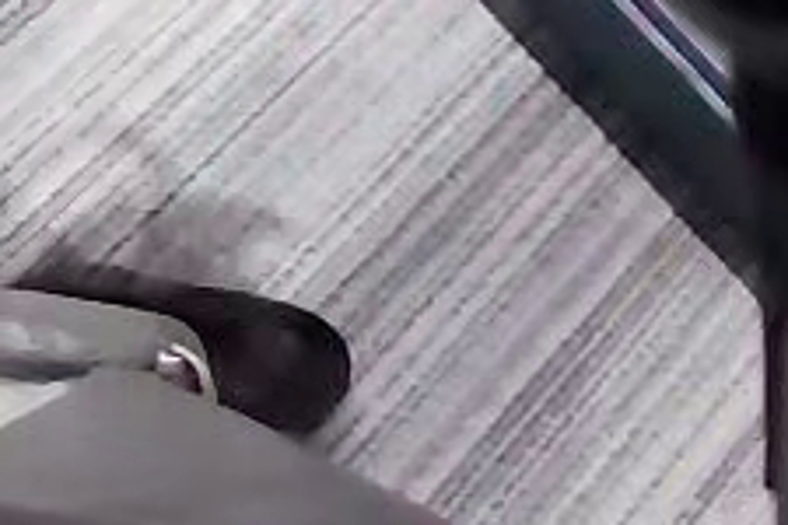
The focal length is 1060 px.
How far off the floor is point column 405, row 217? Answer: 0 mm
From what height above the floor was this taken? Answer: 565 mm
